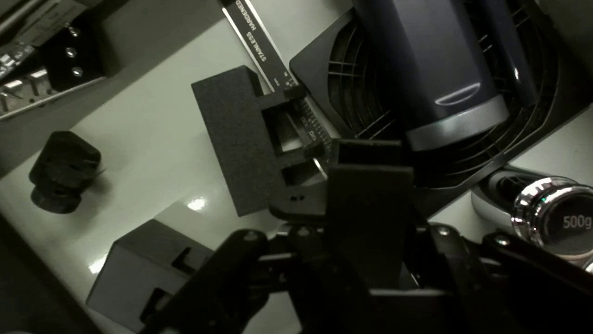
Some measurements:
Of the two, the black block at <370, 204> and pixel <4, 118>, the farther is pixel <4, 118>.
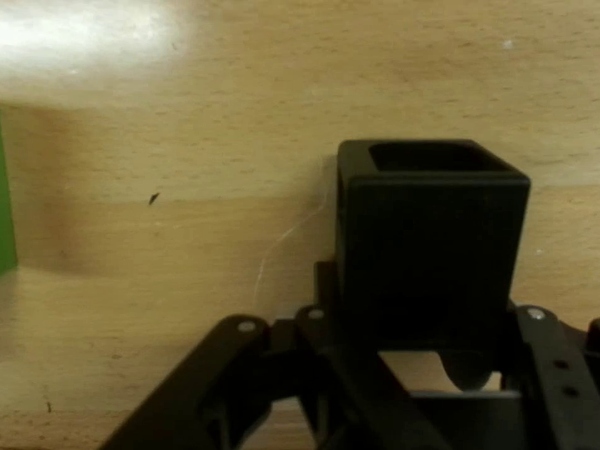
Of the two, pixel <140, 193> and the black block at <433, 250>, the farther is pixel <140, 193>.
